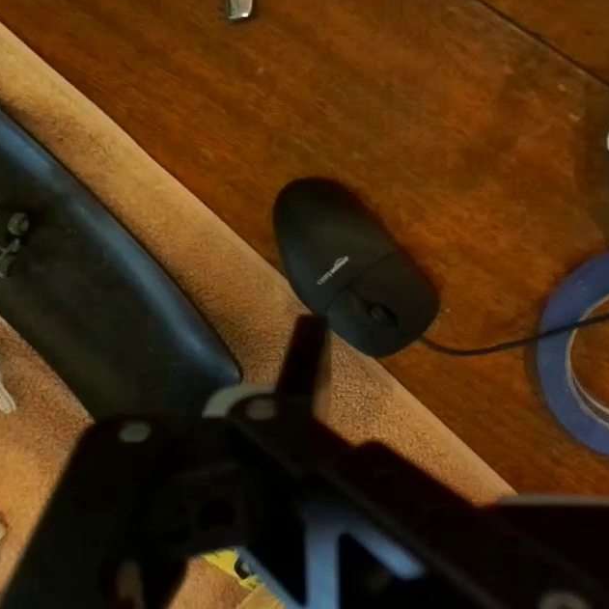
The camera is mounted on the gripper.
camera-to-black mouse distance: 36 cm
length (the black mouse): 11 cm
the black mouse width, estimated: 6 cm
